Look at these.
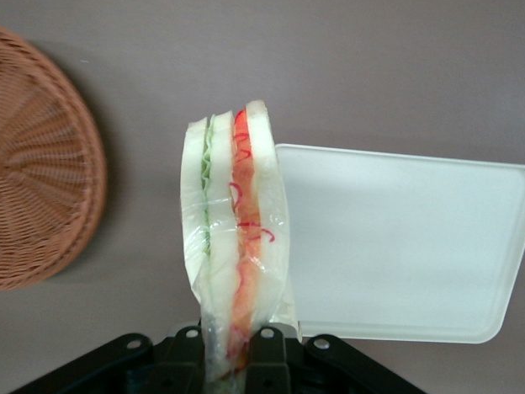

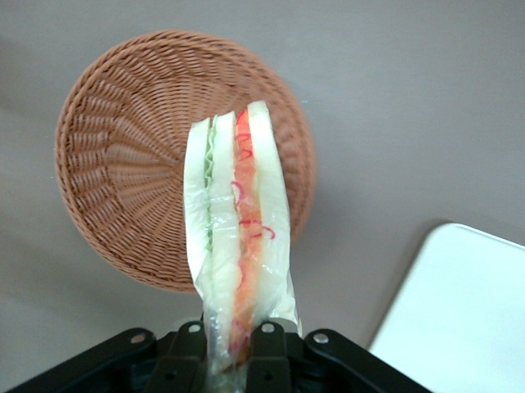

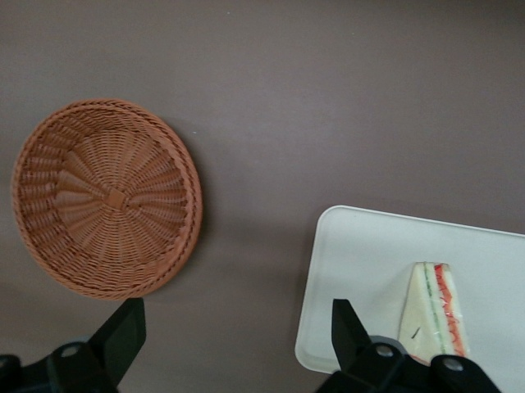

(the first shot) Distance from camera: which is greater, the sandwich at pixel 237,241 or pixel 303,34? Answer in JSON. {"answer": "pixel 303,34"}
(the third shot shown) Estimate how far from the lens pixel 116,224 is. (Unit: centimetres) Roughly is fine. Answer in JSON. {"answer_cm": 50}
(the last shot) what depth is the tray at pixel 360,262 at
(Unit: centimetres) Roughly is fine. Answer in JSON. {"answer_cm": 48}
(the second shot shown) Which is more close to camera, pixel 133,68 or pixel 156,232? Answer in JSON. {"answer": "pixel 133,68"}
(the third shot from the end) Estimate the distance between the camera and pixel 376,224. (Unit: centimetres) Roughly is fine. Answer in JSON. {"answer_cm": 43}
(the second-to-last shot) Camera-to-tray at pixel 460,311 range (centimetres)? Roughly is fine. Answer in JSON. {"answer_cm": 43}
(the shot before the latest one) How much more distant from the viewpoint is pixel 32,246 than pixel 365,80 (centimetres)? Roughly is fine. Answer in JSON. {"answer_cm": 7}
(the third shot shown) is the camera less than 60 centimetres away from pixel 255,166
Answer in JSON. {"answer": true}
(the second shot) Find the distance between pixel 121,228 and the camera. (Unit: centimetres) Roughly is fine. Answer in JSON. {"answer_cm": 40}
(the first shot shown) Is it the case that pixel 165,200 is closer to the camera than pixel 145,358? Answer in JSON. {"answer": false}
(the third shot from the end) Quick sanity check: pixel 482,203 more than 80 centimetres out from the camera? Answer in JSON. {"answer": false}
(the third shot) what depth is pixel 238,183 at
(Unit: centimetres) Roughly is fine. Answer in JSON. {"answer_cm": 49}
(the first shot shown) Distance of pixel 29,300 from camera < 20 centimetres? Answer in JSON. {"answer": false}
